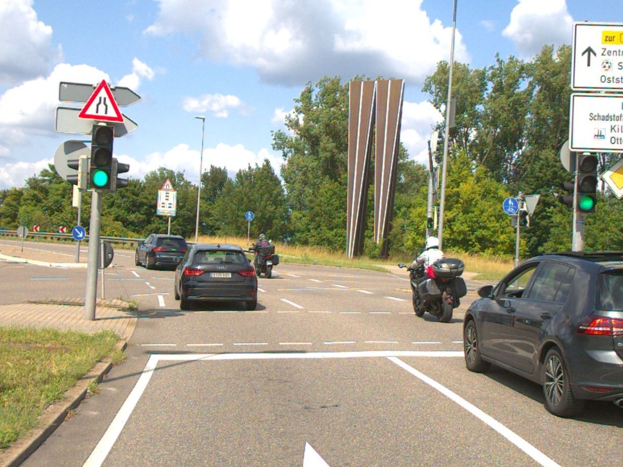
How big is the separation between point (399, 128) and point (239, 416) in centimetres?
5102

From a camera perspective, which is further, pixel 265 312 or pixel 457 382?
pixel 265 312

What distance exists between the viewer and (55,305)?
17511 mm

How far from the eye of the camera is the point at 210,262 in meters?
18.0

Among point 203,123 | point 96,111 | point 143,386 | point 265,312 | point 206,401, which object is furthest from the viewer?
point 203,123

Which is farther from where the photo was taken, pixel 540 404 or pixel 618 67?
pixel 618 67

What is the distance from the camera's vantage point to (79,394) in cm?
810

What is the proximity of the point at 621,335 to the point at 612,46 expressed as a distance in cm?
1138

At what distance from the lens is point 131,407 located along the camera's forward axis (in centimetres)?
785

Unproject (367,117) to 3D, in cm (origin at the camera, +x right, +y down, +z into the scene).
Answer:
(386, -765, 5811)

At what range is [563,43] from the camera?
55.4 feet

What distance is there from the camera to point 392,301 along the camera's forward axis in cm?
2265

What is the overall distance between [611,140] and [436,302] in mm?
4618

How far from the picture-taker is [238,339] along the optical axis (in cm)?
1334

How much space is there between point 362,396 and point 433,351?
3.83m

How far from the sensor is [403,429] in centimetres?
711

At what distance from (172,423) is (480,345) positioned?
441 cm

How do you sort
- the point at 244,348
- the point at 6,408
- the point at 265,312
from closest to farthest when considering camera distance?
the point at 6,408 < the point at 244,348 < the point at 265,312

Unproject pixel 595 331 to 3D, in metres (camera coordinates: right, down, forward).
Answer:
(2.45, 0.80, 7.27)

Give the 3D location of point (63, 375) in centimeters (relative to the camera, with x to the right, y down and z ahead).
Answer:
(-265, 144, 888)

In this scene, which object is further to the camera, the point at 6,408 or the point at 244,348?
the point at 244,348

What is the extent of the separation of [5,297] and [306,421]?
1387 cm

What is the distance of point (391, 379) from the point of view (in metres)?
9.74
